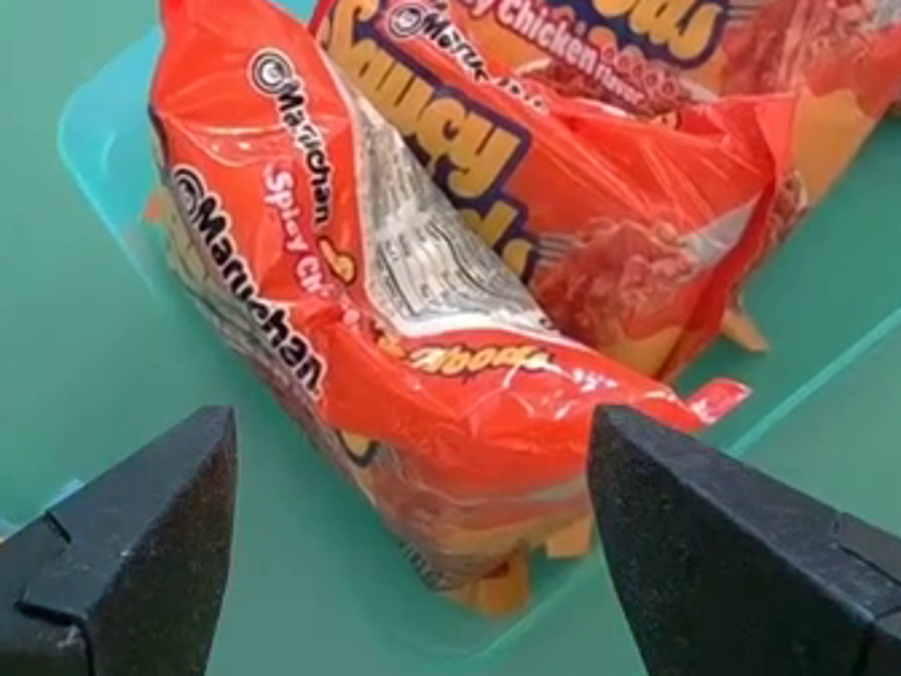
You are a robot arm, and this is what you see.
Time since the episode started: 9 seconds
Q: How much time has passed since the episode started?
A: 9 seconds
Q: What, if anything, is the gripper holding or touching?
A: The gripper is open and does not appear to be holding anything.
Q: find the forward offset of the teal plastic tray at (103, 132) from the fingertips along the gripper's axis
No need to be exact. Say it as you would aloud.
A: six inches
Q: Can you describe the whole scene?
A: Shiny red and orange packets of Maruchan spicy chicken noodles lie in a translucent teal container. The surface around them is green. Two dark gripper fingers reach in from the bottom left and bottom right.
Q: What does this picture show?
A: It shows several red and orange Maruchan noodle packets on a teal-green surface, seen between two dark gripper fingers.
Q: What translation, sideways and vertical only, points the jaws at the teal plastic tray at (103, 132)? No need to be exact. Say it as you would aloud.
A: three inches left, one inch up
